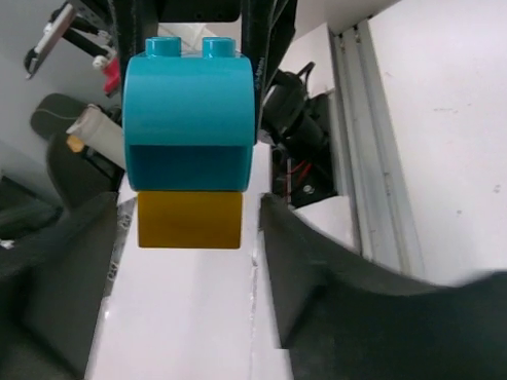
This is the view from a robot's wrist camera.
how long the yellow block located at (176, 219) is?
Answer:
approx. 1.2 inches
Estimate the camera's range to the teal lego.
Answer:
approx. 3.8 inches
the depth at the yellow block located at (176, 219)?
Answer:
approx. 4.7 inches
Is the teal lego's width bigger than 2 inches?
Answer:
no
